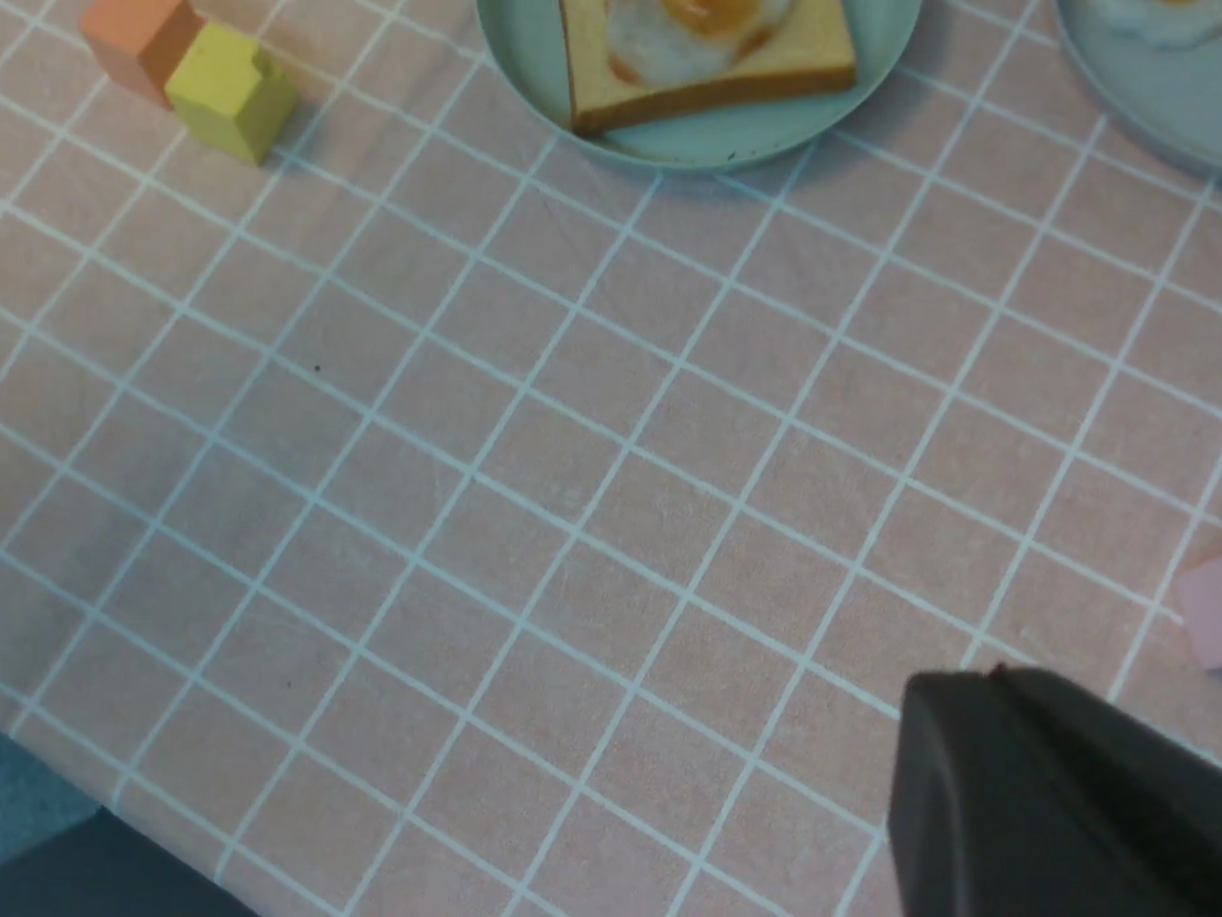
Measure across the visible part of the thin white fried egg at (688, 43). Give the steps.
Actual size ≈ 6.3 cm
Edge pixels: (607, 43), (763, 43)
Size in the image = 763 - 607 = 156 px
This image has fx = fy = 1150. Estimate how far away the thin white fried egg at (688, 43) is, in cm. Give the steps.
Distance = focal length * actual size / size in the image = 1150 * 6.3 / 156 = 46.4 cm
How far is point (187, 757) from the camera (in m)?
0.43
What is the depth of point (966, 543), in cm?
43.1
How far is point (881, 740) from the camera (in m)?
0.41
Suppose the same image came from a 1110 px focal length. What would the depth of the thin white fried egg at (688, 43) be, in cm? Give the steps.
Distance = focal length * actual size / size in the image = 1110 * 6.3 / 156 = 44.8 cm
